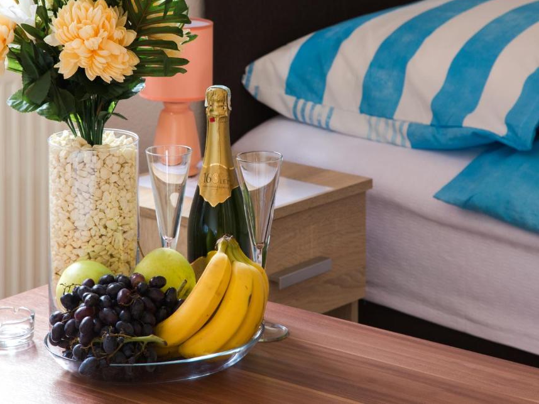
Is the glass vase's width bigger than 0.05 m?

yes

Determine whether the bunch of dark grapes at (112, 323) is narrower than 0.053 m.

no

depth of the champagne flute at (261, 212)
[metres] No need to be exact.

1.8 m

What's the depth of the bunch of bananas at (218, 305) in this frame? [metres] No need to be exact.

1.8 m

